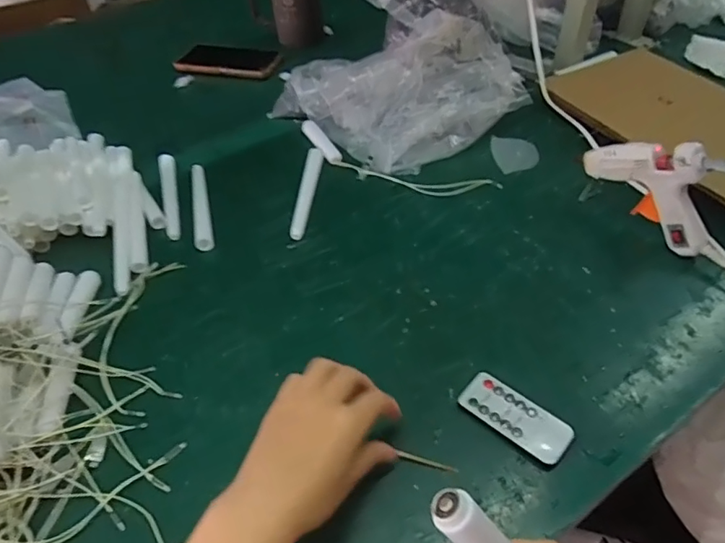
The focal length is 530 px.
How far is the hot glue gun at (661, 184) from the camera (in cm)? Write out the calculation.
Edges: (588, 151), (700, 253)
Actual size across the view ≈ 15.1 cm
Apparent size = √((700 - 588)² + (253 - 151)²) = 151 px
Depth = focal length · actual size / apparent size = 530 · 15.1 / 151 = 53.0 cm
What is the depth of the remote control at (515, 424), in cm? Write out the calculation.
Edges: (467, 385), (566, 450)
Actual size across the view ≈ 9.3 cm
Apparent size = √((566 - 467)² + (450 - 385)²) = 118 px
Depth = focal length · actual size / apparent size = 530 · 9.3 / 118 = 41.8 cm
